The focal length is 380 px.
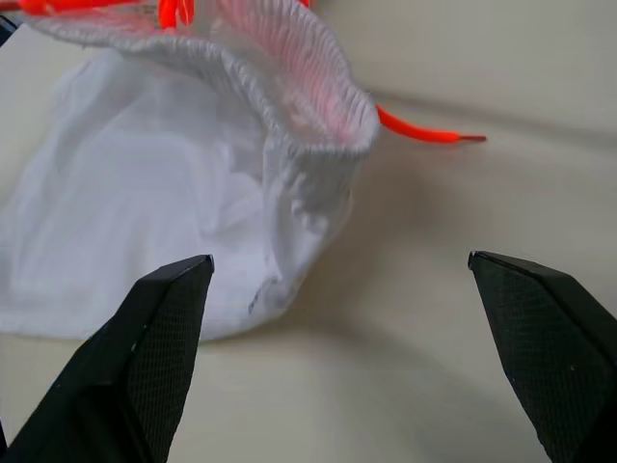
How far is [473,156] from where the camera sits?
14.6 centimetres

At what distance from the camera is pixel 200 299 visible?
0.09m

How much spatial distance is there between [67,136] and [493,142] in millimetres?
289

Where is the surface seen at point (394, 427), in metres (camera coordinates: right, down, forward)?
(0.026, 0.057, 0.110)

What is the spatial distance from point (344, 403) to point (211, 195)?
0.384 feet

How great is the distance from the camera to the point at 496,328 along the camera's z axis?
0.293 ft

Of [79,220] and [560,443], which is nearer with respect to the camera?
[560,443]

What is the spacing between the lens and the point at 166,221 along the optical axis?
8.17 inches

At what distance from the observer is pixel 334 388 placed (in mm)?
126

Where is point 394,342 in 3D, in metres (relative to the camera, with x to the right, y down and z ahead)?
(0.029, 0.036, 0.123)

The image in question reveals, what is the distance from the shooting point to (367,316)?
13.2 centimetres

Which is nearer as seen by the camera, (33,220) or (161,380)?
(161,380)

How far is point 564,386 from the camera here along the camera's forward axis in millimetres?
66

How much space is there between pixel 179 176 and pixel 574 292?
7.63 inches

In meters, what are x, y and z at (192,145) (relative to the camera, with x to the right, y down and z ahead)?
(-0.064, -0.049, 0.217)

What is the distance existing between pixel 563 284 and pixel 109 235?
223 mm

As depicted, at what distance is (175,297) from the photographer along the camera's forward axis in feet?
0.25

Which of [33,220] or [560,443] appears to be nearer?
[560,443]

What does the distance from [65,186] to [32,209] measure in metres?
0.03

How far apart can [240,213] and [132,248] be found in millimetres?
77

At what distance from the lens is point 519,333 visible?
8.0 cm
